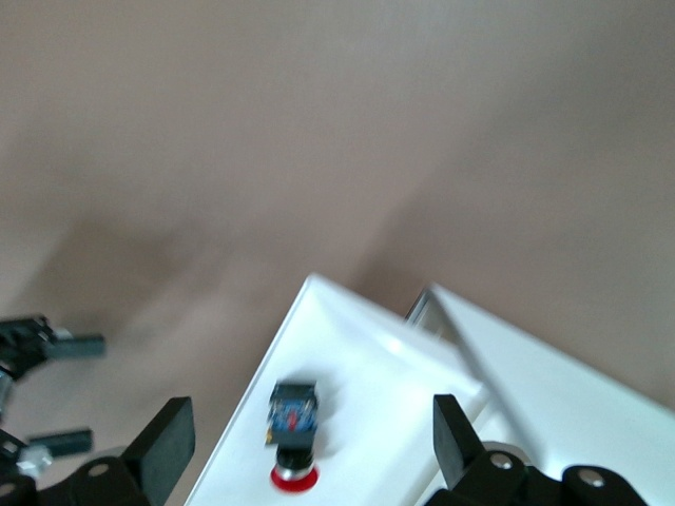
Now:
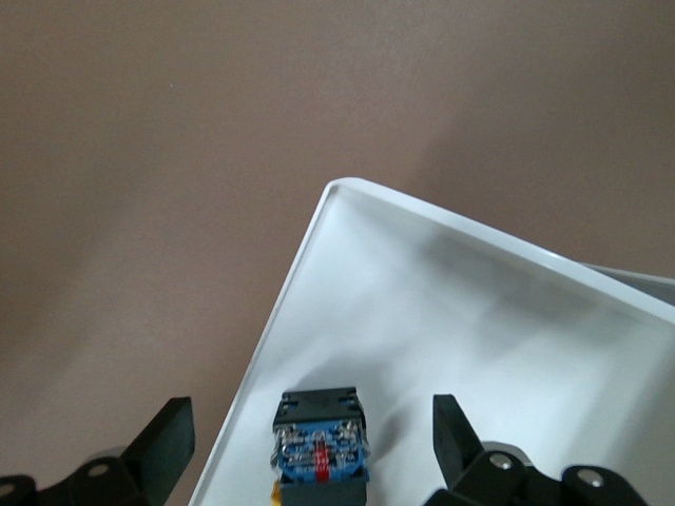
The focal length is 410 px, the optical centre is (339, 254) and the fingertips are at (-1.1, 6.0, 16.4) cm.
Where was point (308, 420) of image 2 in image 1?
[288, 398]
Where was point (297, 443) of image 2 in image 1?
[281, 409]
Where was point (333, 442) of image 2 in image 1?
[300, 410]
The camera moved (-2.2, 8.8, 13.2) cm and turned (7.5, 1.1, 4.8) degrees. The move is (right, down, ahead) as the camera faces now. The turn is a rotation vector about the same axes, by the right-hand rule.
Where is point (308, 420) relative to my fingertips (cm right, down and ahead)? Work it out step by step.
In image 1: (288, 398)
Lens distortion: small
With the camera's turn undone = (288, 398) rotated by (-7.5, -1.1, -4.8) degrees = (292, 466)
Parallax in y = 466 − 420 = 46 px
Pixels from centre = 466 − 254 = 212 px
Depth = (focal length × move down − pixels from centre × move ahead) ÷ parallax = (410 × 8.8 − 212 × 13.2) ÷ 46 = (3608 − 2798.4) ÷ 46 = 809.6 ÷ 46 = 17.6 cm
Right of the camera = (x − centre x) × depth ÷ focal length = (308 − 339) × 17.6 ÷ 410 = -1.3 cm
Down from the camera = (y − centre y) × depth ÷ focal length = (420 − 254) × 17.6 ÷ 410 = 7.1 cm
From the fingertips = (right, down, depth) − fingertips = (-1.3, 7.1, 17.6) − (-1.1, 6.0, 16.4) = (-0.2, 1.1, 1.2) cm
Would the fingertips close on that exact spot? maybe
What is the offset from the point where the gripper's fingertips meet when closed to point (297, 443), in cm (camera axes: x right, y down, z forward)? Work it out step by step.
In image 1: (281, 409)
Lens distortion: small
With the camera's turn undone = (281, 409) rotated by (-7.5, -1.1, -4.8) degrees = (285, 479)
Parallax in y = 479 − 443 = 36 px
Pixels from centre = 479 − 254 = 225 px
Depth = (focal length × move down − pixels from centre × move ahead) ÷ parallax = (410 × 8.8 − 225 × 13.2) ÷ 36 = (3608 − 2970) ÷ 36 = 638 ÷ 36 = 17.7 cm
Right of the camera = (x − centre x) × depth ÷ focal length = (297 − 339) × 17.7 ÷ 410 = -1.8 cm
Down from the camera = (y − centre y) × depth ÷ focal length = (443 − 254) × 17.7 ÷ 410 = 8.2 cm
From the fingertips = (right, down, depth) − fingertips = (-1.8, 8.2, 17.7) − (-1.1, 6.0, 16.4) = (-0.7, 2.2, 1.3) cm
Would the fingertips close on that exact spot? no
